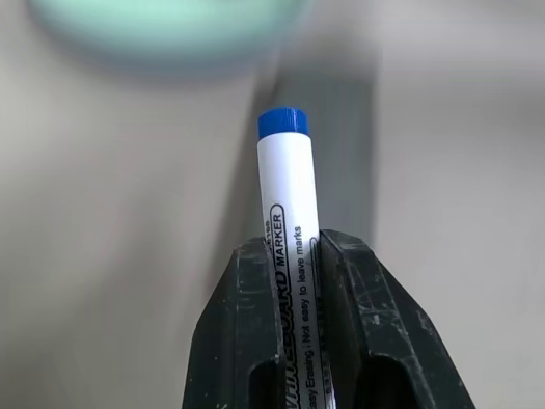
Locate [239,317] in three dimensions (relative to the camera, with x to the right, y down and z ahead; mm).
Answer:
(-5, 18, 66)

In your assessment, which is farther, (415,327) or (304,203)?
(304,203)

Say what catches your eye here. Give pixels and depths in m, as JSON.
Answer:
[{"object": "marker", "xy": [281, 174], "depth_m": 0.101}]

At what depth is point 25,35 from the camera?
0.246 meters

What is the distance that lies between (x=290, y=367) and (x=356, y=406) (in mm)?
26

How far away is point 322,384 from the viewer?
0.089 m

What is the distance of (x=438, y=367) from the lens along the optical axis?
0.062 meters

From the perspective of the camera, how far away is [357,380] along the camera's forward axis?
0.208 ft

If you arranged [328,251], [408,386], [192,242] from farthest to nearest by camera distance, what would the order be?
[192,242] > [328,251] > [408,386]

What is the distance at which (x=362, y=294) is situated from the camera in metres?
0.071

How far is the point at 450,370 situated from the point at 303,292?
0.122 feet

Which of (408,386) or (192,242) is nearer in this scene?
(408,386)

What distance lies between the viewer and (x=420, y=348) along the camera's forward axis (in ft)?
0.208

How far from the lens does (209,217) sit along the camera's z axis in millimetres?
203

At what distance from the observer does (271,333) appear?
0.064 meters

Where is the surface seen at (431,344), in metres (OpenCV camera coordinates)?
(0.025, 0.022, 0.064)

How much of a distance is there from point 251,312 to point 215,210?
0.464ft
